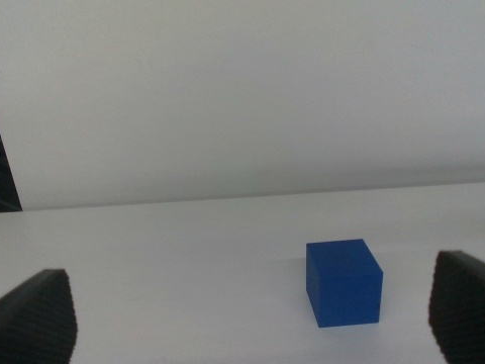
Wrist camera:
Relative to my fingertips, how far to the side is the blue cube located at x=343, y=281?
8.1 cm right, roughly.
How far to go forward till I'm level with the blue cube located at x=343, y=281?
It's 20.1 cm.
